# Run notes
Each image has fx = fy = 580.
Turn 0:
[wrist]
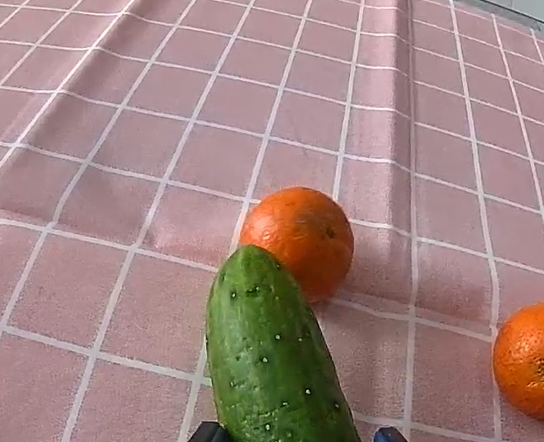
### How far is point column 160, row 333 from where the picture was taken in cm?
20.3

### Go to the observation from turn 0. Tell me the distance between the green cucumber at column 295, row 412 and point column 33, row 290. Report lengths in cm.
12.1

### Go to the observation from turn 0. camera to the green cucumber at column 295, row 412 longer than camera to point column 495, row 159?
no

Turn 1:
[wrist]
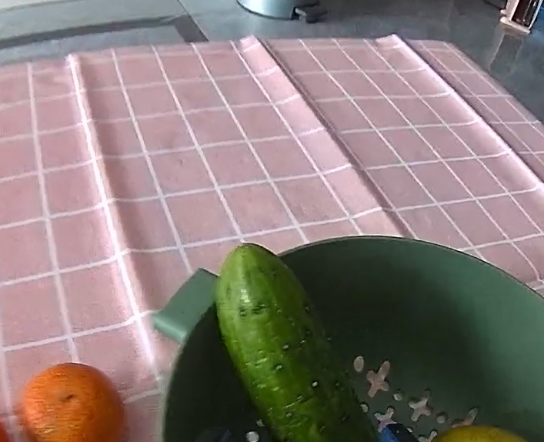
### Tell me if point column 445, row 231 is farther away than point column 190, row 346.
yes

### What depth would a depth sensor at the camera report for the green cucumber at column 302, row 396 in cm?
19.1

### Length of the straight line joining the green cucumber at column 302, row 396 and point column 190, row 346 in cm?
4.3

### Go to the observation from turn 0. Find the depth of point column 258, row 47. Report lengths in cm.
34.3

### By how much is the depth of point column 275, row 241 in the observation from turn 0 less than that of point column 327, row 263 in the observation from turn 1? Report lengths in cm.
4.9

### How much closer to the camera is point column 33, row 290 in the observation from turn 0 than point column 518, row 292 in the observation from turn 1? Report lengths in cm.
4.1

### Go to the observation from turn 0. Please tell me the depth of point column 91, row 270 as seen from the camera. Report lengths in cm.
21.5

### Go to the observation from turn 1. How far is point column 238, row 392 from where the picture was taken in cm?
21.8

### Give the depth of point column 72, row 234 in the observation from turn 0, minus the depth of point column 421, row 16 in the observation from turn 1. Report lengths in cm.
-155.7

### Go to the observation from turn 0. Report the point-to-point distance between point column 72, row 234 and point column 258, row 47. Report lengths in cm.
17.7

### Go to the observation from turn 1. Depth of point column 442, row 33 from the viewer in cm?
171.4

